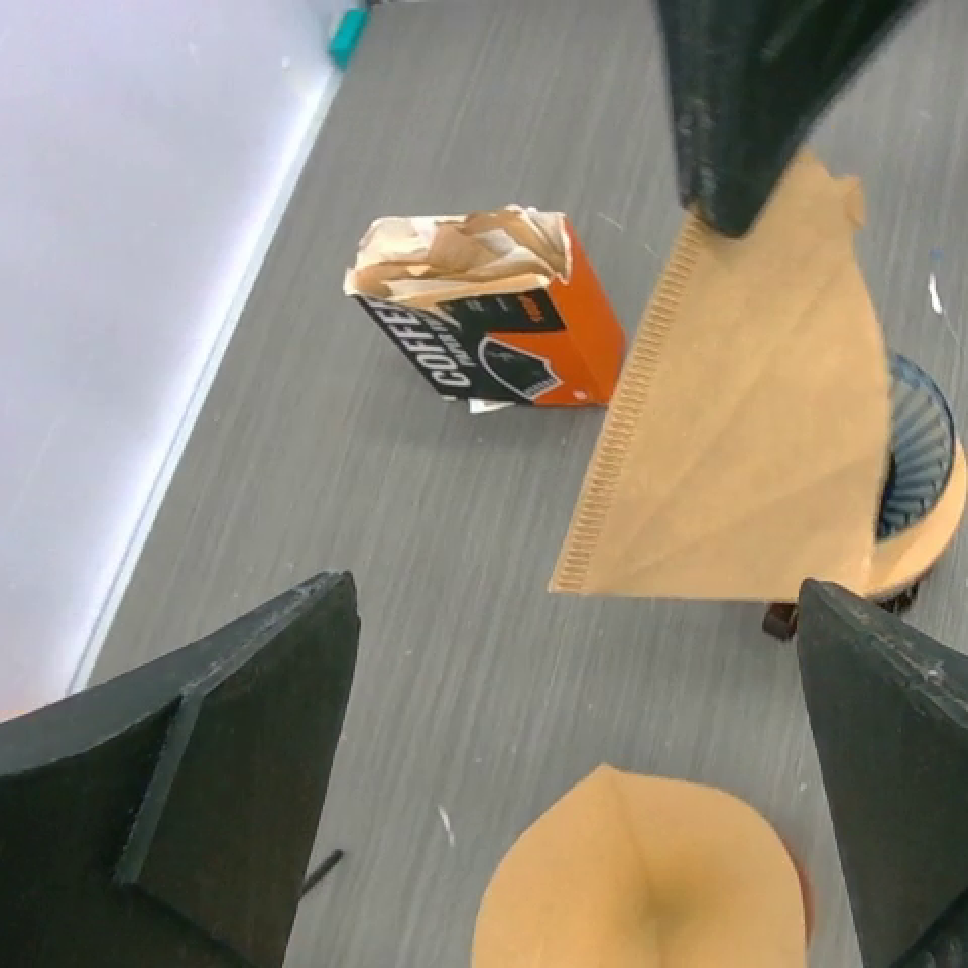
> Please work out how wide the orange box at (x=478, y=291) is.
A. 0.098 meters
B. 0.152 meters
B.
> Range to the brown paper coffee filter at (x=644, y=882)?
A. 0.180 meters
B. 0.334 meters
B.
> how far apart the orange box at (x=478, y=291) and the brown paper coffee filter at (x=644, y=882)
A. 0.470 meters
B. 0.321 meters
B.
